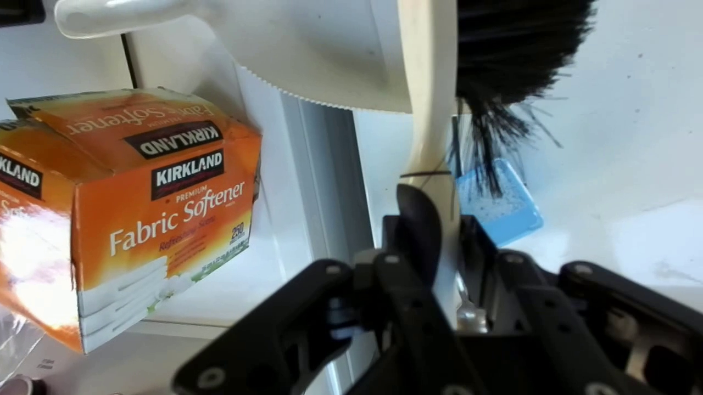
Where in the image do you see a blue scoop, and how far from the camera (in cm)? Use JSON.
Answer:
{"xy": [508, 220], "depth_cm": 31.9}

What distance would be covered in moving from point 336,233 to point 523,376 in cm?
36.5

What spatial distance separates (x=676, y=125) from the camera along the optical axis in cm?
27.8

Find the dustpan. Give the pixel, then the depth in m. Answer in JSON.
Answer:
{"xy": [308, 55], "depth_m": 0.321}

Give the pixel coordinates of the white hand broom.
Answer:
(431, 94)

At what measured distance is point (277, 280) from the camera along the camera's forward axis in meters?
0.44

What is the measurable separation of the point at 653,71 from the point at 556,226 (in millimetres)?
128

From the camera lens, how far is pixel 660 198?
298mm

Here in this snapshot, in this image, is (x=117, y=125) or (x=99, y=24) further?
(x=99, y=24)

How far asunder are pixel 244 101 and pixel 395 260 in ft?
0.96

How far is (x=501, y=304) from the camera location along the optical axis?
0.12m

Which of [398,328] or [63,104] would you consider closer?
[398,328]

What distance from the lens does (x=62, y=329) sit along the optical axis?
0.863 ft

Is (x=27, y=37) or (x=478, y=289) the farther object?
(x=27, y=37)

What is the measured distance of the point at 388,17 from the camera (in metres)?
0.30

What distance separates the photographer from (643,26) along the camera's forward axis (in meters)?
0.27

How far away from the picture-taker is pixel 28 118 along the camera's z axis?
0.25 metres

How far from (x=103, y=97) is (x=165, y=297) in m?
0.16

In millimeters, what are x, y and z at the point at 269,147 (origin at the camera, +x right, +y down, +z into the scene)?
(-80, -48, 382)

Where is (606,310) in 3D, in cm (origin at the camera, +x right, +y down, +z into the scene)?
(7.0, 3.1, 11.2)
